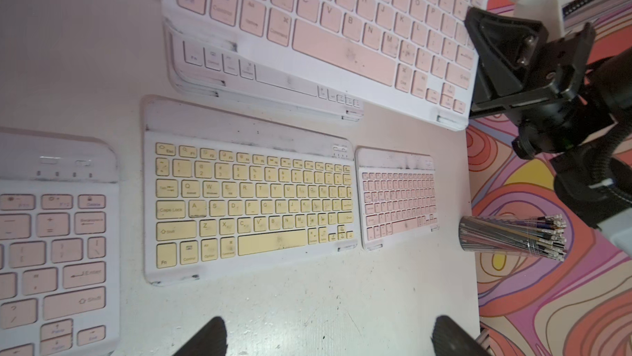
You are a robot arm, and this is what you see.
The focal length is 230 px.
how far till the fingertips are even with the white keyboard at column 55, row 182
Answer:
Still 8.6 cm.
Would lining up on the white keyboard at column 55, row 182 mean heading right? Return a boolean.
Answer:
false
